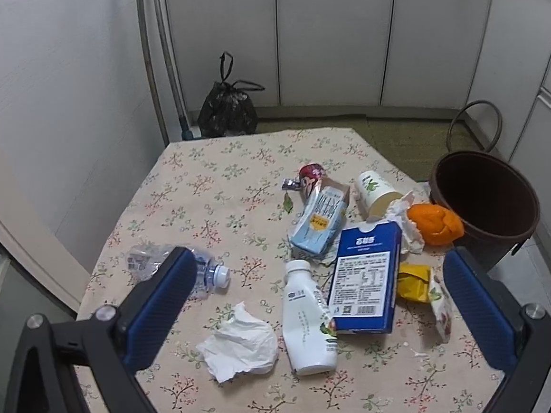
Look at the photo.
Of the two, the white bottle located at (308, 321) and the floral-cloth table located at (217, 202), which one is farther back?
The floral-cloth table.

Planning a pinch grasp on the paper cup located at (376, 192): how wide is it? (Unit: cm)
5.9 cm.

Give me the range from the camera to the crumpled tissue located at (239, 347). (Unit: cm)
29.2 cm.

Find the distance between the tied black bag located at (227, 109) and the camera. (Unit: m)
0.919 m.

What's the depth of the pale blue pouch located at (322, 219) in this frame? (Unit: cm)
44.0 cm.

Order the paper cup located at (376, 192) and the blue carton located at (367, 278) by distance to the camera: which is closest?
The blue carton.

